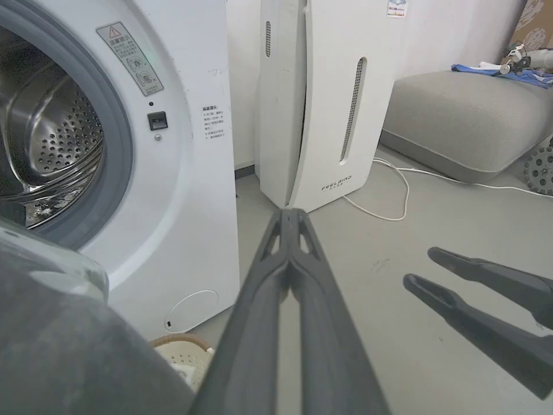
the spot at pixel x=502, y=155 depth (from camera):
99 cm.
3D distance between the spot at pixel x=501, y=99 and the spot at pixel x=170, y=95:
121 cm.
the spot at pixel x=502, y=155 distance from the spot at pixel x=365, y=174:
54 cm.
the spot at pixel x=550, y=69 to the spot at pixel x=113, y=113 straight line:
179 cm.
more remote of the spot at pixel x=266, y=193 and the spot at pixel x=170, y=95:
The spot at pixel x=266, y=193.
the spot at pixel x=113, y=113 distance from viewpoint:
33 cm.
